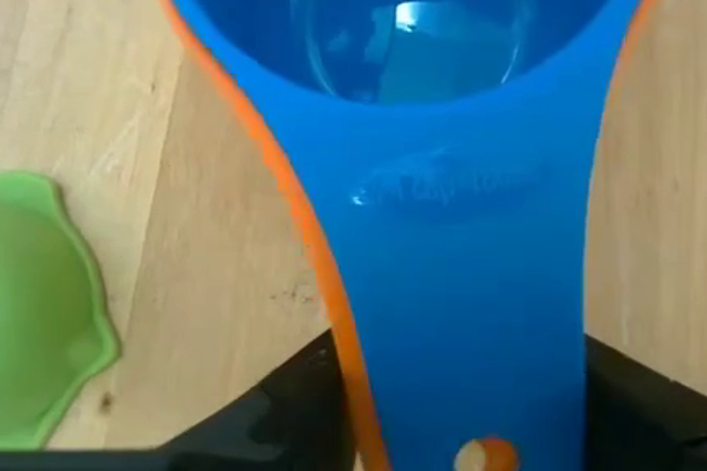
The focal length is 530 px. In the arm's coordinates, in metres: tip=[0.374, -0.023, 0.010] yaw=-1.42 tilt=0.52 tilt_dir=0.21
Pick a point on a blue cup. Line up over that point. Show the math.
Blue cup: at (411, 69)
Where the gripper would land: (447, 346)
Offset right in the image ~ -0.007 m
Offset up in the image ~ 0.061 m
Image right, in the arm's axes = (cos(yaw), sin(yaw)) = (cos(-1.42), sin(-1.42)) = (0.150, -0.989)
Image up, in the arm's axes = (-sin(yaw), cos(yaw)) = (0.989, 0.150)
Move = offset right * image right + offset up * image up = -0.007 * (0.150, -0.989) + 0.061 * (0.989, 0.150) = (0.059, 0.016) m
Target = tip + move = (0.374, -0.023) + (0.059, 0.016) = (0.433, -0.007) m
Length of the move = sqrt(0.059**2 + 0.016**2) = 0.061 m
Lined up before the move (within 0.02 m)? 0.061 >= 0.02, so no
